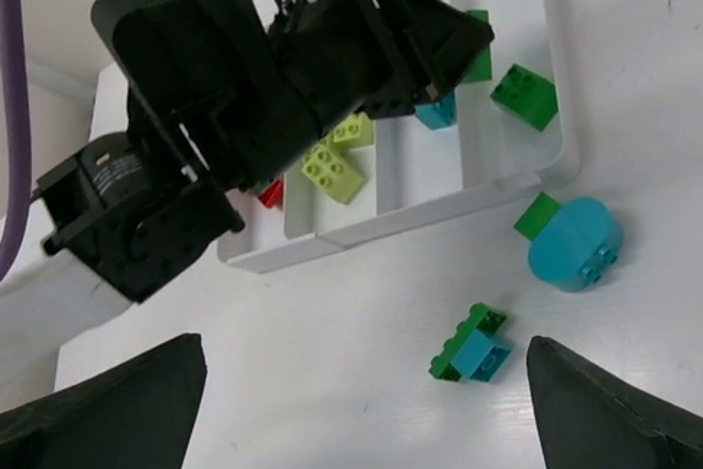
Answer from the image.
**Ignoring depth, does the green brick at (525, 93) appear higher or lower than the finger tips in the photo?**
Higher

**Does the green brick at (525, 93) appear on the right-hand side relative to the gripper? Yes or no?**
Yes

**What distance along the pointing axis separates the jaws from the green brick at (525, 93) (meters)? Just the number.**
0.299

